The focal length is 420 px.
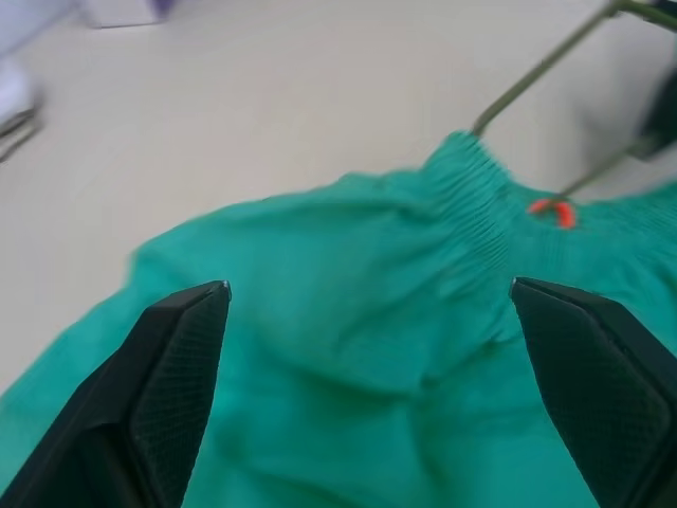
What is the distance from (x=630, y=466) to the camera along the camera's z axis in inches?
2.49

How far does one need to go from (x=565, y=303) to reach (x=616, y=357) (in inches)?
0.64

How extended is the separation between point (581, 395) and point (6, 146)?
0.491 metres

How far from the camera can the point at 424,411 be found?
0.147 meters

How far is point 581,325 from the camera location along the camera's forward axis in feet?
0.245

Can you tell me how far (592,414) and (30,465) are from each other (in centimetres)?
8.7

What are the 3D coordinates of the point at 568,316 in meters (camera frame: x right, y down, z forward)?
(0.044, 0.012, 0.079)

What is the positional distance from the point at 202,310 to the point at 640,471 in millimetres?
79

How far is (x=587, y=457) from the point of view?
2.91 inches

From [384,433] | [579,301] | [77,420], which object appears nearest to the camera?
[77,420]

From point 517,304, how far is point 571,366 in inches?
0.97

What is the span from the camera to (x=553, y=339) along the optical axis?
0.085m

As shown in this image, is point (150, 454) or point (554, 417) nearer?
point (150, 454)

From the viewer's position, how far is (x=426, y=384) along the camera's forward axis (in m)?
0.157

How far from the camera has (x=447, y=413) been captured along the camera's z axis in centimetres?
14.7

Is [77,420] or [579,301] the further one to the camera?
[579,301]

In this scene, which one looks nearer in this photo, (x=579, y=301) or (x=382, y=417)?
(x=579, y=301)

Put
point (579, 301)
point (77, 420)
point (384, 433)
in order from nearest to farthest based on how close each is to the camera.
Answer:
1. point (77, 420)
2. point (579, 301)
3. point (384, 433)

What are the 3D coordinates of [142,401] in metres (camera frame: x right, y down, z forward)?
(-0.029, 0.021, 0.060)

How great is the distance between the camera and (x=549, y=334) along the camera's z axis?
0.087 meters

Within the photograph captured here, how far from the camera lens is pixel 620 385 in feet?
0.214

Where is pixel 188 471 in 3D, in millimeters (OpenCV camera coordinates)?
(-27, 39, 75)
